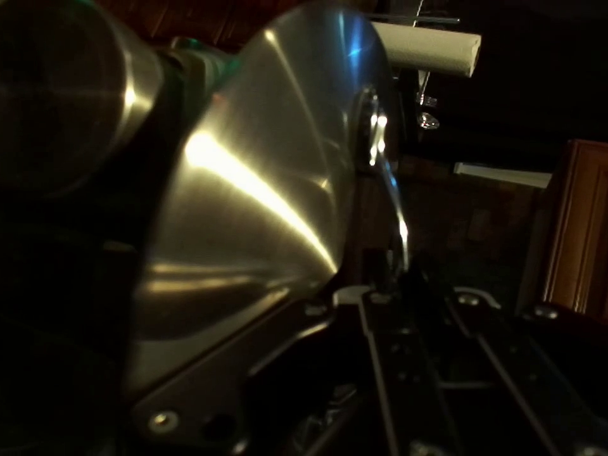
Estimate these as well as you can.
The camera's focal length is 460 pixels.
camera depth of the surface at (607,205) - 0.852 metres
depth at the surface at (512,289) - 1.162 metres
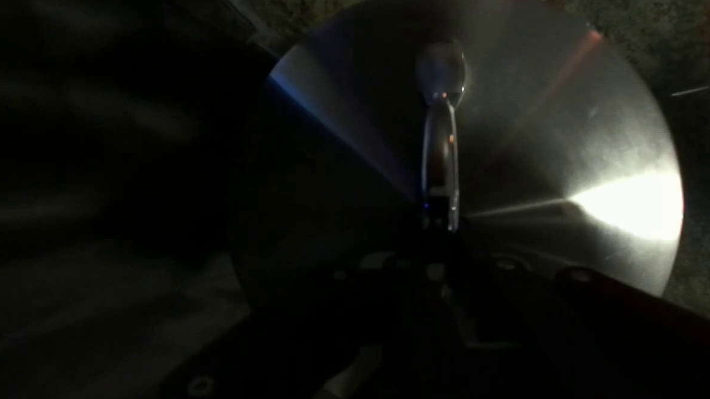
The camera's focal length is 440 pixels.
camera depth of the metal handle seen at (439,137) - 0.146 metres
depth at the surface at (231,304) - 0.536 metres
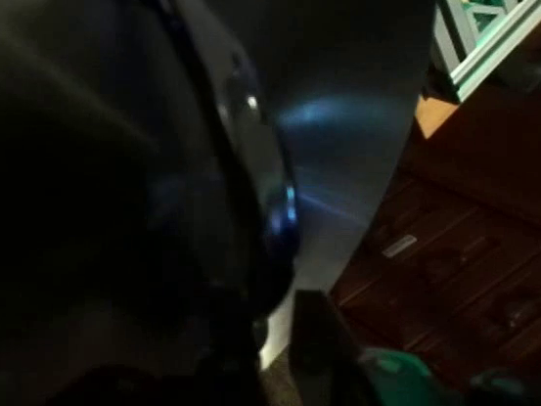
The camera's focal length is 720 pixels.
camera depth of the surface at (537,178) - 1.625 metres
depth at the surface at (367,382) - 0.126 metres
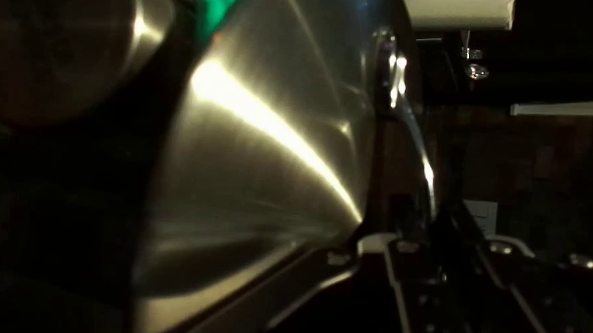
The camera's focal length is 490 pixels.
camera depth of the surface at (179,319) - 0.107 metres
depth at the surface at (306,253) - 0.135 metres
